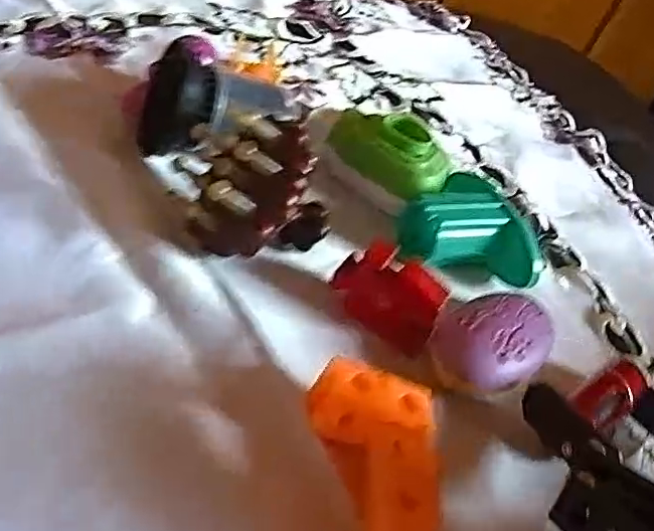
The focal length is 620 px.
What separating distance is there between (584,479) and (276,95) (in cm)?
21.4

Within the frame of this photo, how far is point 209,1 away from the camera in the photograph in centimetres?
43.2

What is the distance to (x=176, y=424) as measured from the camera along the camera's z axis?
0.191 metres

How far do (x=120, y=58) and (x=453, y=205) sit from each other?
0.207 meters

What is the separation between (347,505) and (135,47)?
11.63 inches

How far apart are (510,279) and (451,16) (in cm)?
39.6

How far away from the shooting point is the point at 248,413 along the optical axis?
20.4cm

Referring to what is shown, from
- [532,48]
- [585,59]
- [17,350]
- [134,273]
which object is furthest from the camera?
[585,59]

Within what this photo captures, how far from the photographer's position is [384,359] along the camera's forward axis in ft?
0.813

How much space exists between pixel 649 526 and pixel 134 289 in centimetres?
19.8

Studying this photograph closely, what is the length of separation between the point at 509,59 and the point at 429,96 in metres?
0.192

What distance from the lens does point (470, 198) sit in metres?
0.298

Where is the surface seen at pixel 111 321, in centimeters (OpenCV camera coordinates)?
(-7.7, 1.9, 21.1)

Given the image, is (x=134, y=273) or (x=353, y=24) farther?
(x=353, y=24)

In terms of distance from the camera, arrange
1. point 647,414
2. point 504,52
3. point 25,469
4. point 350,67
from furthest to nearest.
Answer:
point 504,52
point 350,67
point 647,414
point 25,469

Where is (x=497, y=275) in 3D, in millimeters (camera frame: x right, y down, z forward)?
(87, 3, 309)

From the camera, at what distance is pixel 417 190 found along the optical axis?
303 millimetres

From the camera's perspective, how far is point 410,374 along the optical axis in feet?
0.812

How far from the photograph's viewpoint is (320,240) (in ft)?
0.936

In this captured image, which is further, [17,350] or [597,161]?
[597,161]

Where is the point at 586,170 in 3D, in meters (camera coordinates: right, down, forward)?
(0.211, -0.084, 0.471)

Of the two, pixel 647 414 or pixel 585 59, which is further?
pixel 585 59

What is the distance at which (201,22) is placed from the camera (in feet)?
1.325
